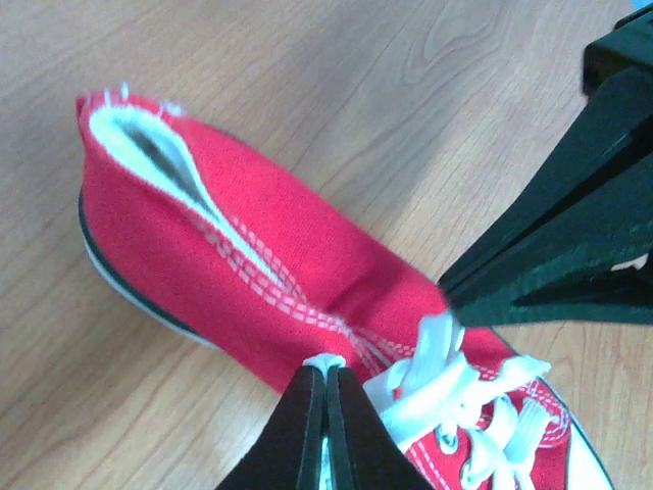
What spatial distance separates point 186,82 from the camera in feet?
0.532

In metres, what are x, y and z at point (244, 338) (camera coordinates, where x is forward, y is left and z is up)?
(0.102, 0.020, -0.023)

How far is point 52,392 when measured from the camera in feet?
0.398

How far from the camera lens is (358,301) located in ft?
0.458

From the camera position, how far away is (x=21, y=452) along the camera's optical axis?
0.115 m

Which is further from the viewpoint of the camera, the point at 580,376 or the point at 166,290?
the point at 580,376

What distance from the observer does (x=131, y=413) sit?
129mm

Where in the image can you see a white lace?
(327,360)

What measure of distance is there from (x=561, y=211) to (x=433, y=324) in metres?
0.047

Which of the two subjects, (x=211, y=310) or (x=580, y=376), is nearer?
(x=211, y=310)

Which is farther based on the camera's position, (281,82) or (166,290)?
(281,82)

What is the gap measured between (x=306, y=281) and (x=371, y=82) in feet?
0.427

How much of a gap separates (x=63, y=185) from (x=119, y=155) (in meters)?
0.073

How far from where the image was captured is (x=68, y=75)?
14.2 cm

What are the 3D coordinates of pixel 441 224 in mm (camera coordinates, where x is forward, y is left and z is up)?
(211, -63, 12)

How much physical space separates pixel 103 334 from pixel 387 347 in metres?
0.095

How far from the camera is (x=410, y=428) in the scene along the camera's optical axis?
0.096 m

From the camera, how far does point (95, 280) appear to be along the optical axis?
133mm
